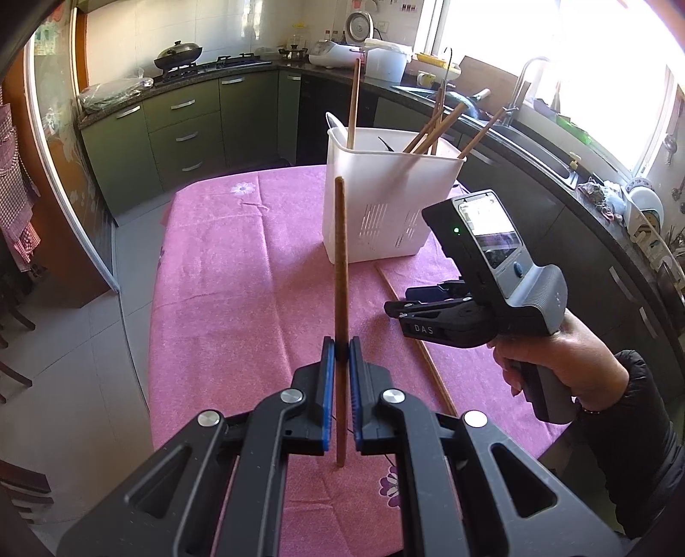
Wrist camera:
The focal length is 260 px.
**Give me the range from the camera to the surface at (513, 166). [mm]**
620 mm.

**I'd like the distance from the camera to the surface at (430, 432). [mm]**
63 mm.

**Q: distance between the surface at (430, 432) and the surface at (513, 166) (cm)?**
84.7 cm.

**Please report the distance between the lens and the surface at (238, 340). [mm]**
258 mm.

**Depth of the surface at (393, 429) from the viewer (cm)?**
7.0 cm.

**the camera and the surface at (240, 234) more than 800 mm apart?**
No.

